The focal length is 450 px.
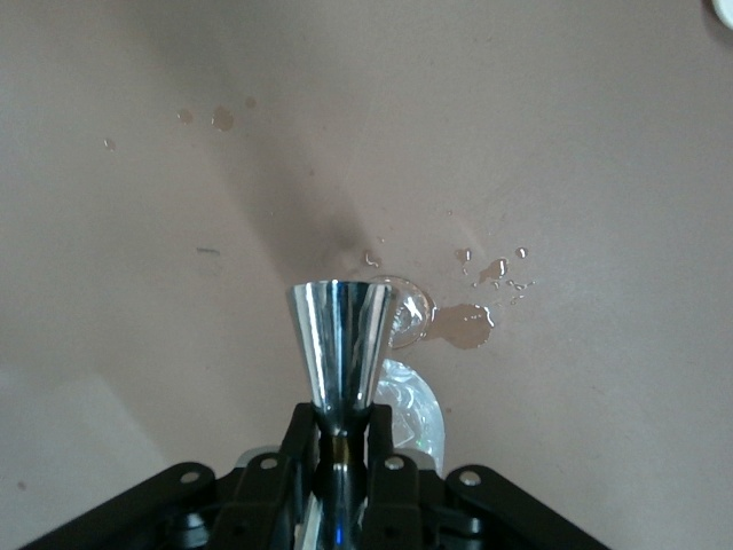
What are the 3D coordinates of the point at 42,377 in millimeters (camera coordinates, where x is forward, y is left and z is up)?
(446, 332, -99)

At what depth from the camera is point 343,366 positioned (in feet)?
0.472

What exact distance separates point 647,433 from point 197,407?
43.1 centimetres

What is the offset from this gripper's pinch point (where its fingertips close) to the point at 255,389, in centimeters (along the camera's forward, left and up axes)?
(26.3, 10.0, -4.3)

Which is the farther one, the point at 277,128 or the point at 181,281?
the point at 181,281

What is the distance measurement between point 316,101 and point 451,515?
0.284 m

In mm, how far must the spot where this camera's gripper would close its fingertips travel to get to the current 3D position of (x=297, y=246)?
223

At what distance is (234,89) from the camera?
317mm

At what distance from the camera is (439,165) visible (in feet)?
1.067

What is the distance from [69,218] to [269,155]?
0.186 m

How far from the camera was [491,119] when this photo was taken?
1.013 feet

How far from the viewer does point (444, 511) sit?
0.352ft

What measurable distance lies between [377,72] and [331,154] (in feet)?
0.212

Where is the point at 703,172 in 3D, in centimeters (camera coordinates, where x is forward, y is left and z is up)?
(30.9, -23.5, 7.6)

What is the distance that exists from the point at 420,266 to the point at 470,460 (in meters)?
0.213

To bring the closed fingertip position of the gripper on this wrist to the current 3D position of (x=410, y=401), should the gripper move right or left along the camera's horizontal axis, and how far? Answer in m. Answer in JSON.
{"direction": "right", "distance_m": 0.034}

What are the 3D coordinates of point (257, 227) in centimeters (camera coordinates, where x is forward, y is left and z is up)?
(35.8, 9.1, 4.2)

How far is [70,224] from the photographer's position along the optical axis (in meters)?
0.373

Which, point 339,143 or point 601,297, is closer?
point 339,143

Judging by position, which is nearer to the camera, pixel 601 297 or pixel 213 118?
pixel 213 118

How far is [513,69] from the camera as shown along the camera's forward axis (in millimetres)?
294

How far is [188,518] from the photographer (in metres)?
0.106

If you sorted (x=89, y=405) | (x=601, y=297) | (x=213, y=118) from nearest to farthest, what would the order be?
(x=213, y=118) < (x=601, y=297) < (x=89, y=405)

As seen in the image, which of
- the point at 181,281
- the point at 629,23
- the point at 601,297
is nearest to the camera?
the point at 629,23

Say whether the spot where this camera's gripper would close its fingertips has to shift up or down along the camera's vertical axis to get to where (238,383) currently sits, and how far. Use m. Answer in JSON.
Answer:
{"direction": "down", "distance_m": 0.037}

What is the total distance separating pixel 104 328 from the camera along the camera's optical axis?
414 millimetres

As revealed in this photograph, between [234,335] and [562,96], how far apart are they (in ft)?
1.068
